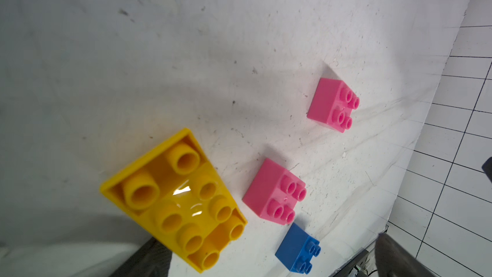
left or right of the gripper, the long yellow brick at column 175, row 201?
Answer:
left
